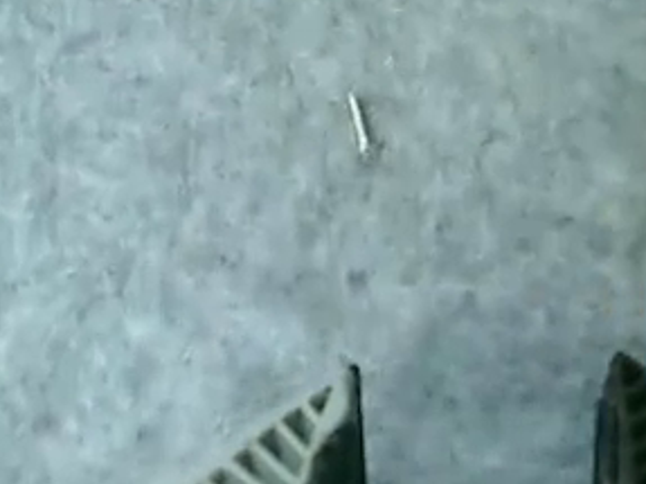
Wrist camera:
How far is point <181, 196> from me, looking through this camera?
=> 5.6 in
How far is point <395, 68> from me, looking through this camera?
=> 5.2 in
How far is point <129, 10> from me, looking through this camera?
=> 5.8 in
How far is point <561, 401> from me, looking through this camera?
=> 4.7 in
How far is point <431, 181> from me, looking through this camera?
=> 5.1 in
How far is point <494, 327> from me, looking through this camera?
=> 4.9 in
